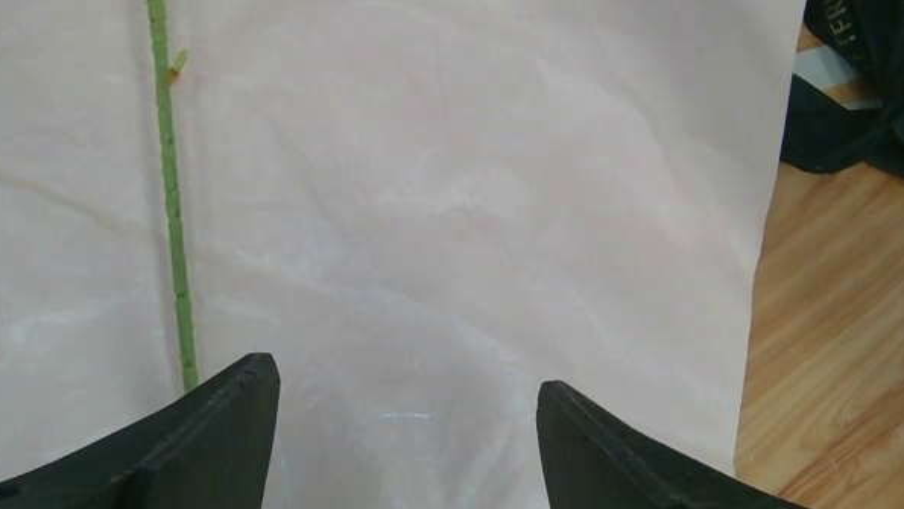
1. Taking the gripper as zero, is the thin green stem @ (178, 242)'s sideways error toward the camera's left or right?
Left
2. Would a gripper entering from the left border of the photo reach the thin green stem @ (178, 242) sooner than one entering from the right border?
Yes
